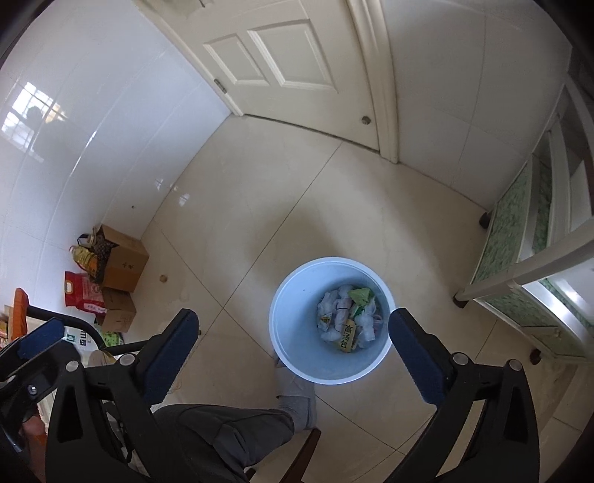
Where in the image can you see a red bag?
[84, 291]

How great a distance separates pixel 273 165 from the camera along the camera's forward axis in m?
0.948

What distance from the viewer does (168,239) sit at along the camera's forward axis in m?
1.057

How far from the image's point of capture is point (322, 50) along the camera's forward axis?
457mm

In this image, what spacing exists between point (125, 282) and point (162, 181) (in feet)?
1.993

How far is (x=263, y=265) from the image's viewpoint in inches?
31.77

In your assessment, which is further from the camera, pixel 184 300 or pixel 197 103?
pixel 197 103

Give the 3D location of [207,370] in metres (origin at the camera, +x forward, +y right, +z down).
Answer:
(0.747, -0.325, 0.489)

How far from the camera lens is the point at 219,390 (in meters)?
0.703

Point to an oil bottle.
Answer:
[86, 256]

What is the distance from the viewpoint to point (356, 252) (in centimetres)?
70.0

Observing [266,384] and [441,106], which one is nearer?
[441,106]

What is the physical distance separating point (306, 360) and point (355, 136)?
30.40 inches

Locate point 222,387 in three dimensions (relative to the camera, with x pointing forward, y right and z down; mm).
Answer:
(703, -257, 533)

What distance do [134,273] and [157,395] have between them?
126.3 centimetres

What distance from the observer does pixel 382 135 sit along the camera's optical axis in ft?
2.120

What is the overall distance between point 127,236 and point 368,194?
4.144 ft

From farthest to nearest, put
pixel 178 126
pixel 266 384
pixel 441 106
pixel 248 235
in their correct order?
pixel 178 126 → pixel 248 235 → pixel 266 384 → pixel 441 106

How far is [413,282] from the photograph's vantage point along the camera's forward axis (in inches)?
23.68
